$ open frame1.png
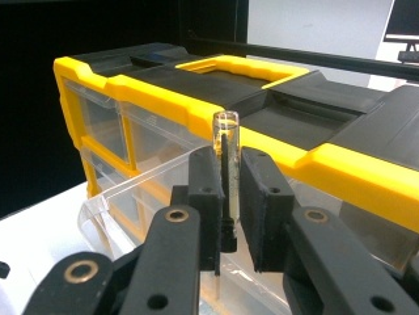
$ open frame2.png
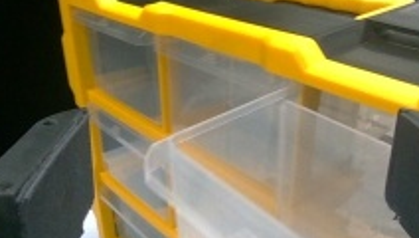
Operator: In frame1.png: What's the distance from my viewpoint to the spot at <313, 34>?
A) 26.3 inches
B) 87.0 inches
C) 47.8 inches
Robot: C) 47.8 inches
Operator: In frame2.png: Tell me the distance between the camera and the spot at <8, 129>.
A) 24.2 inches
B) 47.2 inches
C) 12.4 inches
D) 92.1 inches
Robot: B) 47.2 inches
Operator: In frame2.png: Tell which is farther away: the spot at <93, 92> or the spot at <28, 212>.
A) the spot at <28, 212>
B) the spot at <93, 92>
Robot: B) the spot at <93, 92>
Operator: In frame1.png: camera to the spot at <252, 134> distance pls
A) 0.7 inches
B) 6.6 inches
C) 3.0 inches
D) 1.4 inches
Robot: B) 6.6 inches
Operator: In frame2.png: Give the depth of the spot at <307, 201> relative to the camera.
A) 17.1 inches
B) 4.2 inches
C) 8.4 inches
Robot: C) 8.4 inches
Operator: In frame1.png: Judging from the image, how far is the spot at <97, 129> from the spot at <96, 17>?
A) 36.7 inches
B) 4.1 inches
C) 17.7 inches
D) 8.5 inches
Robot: A) 36.7 inches
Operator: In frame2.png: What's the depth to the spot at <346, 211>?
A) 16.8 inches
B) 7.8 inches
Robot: B) 7.8 inches
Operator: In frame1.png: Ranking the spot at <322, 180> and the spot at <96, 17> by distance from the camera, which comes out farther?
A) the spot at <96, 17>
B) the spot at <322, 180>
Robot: A) the spot at <96, 17>
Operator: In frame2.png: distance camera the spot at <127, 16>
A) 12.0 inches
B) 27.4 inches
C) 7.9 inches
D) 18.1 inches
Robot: A) 12.0 inches
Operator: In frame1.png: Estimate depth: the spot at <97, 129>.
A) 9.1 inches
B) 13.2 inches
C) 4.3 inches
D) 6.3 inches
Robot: B) 13.2 inches
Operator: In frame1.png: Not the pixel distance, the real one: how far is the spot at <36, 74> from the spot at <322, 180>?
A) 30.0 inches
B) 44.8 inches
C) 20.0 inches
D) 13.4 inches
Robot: B) 44.8 inches
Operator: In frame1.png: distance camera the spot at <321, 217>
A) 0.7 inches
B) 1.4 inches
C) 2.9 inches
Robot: C) 2.9 inches
